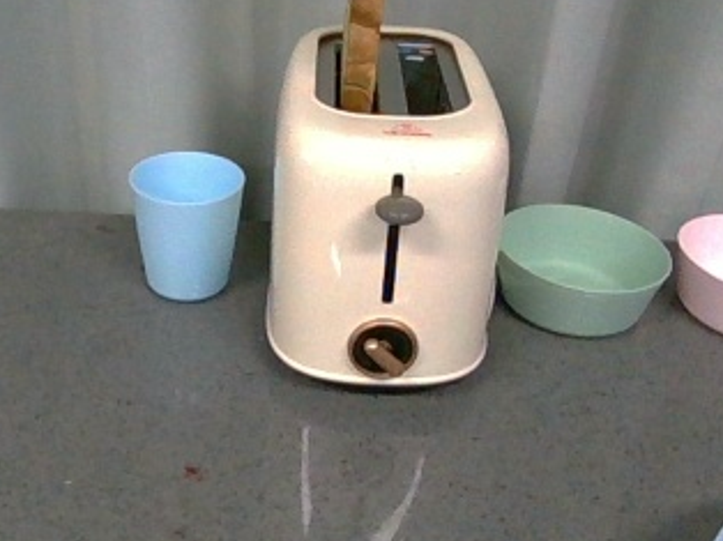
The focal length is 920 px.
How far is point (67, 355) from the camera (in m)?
0.585
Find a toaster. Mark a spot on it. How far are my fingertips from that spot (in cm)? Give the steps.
Where the fingertips would meet: at (354, 474), depth: about 10.2 cm
Toaster: at (390, 196), depth: about 47.3 cm
Ahead = object depth - fingertip depth = 47.3 - 10.2 = 37.1 cm
Right of the fingertips: about 5.1 cm
Down from the fingertips: about -6.4 cm
Total distance = sqrt(ahead^2 + right^2 + down^2) = sqrt(37.1^2 + 5.1^2 + (-6.4)^2) = 38.0 cm
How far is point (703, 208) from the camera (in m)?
0.706
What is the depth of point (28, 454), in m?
0.506
